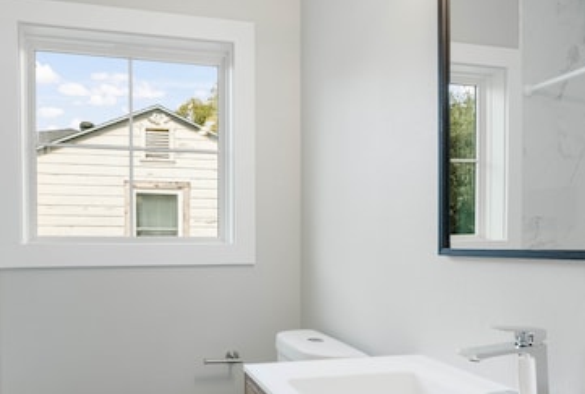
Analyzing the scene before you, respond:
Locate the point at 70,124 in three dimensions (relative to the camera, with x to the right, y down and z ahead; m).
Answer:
(-0.95, -0.31, 1.85)

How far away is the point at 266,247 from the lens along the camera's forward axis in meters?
2.03

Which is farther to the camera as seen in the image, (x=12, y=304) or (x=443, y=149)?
(x=12, y=304)

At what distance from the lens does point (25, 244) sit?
1.64m

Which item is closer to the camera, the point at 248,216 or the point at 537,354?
the point at 537,354

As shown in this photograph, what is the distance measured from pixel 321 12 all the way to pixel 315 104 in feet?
1.17

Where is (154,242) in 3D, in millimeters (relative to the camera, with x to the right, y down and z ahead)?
(-598, 197, 1874)

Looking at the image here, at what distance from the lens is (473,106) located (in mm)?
1163

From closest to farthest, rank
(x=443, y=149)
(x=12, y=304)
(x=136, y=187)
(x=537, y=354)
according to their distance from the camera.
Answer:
1. (x=537, y=354)
2. (x=443, y=149)
3. (x=12, y=304)
4. (x=136, y=187)

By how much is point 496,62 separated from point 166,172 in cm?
134

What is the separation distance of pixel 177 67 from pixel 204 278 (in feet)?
3.12

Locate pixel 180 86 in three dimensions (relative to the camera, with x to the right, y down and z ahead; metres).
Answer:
(-0.52, -0.49, 2.05)

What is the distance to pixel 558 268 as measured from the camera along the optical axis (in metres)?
0.94

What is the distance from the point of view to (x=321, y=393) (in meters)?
1.02

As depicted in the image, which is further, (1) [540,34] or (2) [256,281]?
(2) [256,281]

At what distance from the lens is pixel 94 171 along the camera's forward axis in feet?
6.10

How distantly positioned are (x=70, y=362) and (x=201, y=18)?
1.53 metres

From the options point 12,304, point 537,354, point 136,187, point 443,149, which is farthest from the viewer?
point 136,187

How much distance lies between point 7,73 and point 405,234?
1572 mm

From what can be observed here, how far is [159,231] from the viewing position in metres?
1.94

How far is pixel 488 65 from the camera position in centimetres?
114

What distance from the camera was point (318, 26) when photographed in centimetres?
197

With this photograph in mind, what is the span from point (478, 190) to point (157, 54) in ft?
4.83
